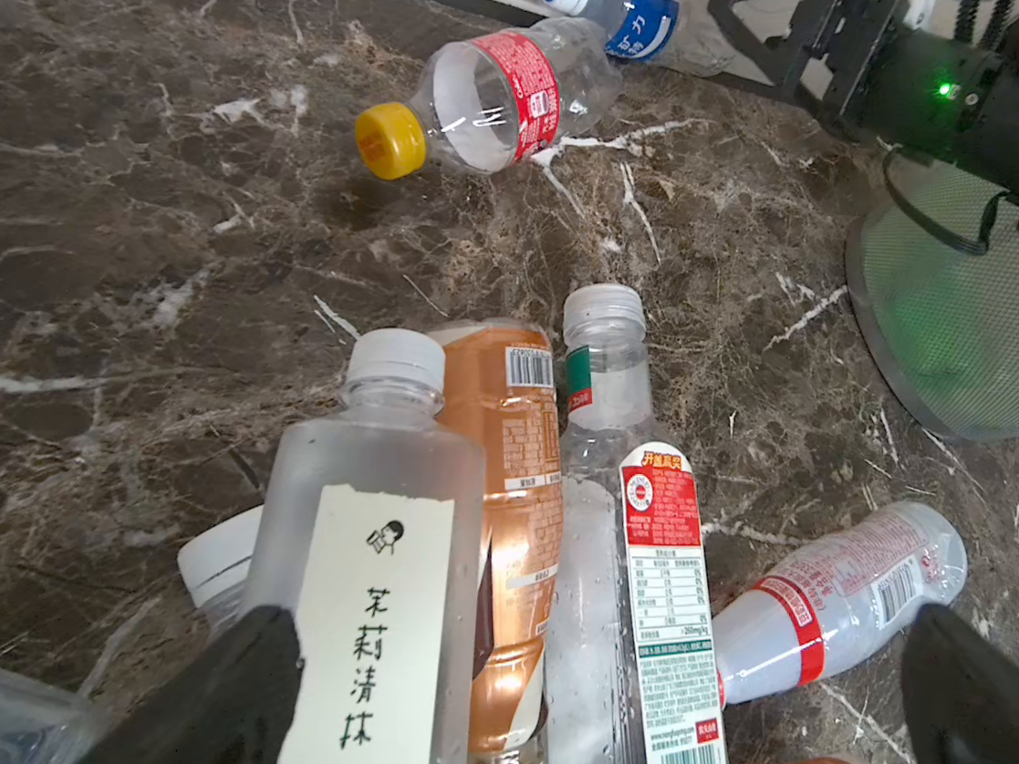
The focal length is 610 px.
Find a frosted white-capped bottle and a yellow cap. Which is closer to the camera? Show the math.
Frosted white-capped bottle: at (850, 587), depth ≈ 30.9 cm
Yellow cap: at (388, 128), depth ≈ 26.3 cm
Compare the depths: 26.3 < 30.9
Answer: yellow cap
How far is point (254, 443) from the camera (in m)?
0.23
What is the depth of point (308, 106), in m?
0.29
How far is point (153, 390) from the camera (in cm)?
21.7
